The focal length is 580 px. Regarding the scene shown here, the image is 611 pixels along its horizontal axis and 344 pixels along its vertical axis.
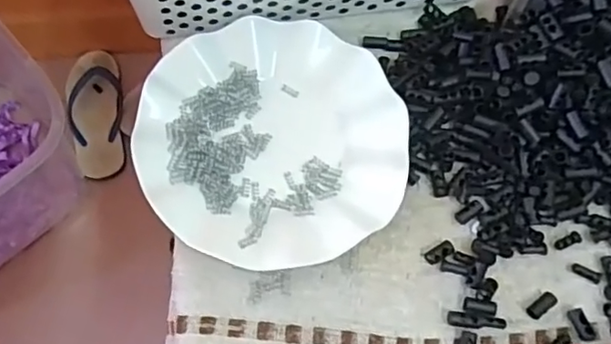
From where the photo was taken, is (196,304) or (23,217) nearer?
(196,304)

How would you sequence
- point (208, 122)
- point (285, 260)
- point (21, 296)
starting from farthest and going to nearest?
1. point (21, 296)
2. point (208, 122)
3. point (285, 260)

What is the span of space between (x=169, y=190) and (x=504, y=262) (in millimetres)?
224

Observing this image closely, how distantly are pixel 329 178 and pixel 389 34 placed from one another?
0.133 metres

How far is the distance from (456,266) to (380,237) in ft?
0.164

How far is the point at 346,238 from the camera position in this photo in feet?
1.235

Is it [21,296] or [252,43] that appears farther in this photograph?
[21,296]

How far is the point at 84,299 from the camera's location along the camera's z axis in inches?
33.81

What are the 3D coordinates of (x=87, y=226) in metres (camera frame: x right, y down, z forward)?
(-0.340, 0.086, 0.870)

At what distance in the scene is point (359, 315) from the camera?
0.379m

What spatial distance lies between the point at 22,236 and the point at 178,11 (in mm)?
570

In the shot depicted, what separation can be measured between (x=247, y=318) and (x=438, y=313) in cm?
12.0

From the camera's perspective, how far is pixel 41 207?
84.5cm

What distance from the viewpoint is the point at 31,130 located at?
0.892m

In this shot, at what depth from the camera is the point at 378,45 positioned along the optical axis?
0.450 metres

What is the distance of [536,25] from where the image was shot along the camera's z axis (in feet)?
1.322

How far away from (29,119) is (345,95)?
678mm

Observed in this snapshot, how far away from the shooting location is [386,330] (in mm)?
378

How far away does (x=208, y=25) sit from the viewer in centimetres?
43.2

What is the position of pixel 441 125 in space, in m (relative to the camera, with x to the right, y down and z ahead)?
(0.094, -0.034, 0.424)

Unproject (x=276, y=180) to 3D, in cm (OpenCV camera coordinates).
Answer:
(-2.1, 0.5, 40.2)

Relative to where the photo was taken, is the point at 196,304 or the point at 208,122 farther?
the point at 208,122

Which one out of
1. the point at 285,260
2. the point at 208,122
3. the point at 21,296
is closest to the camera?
the point at 285,260
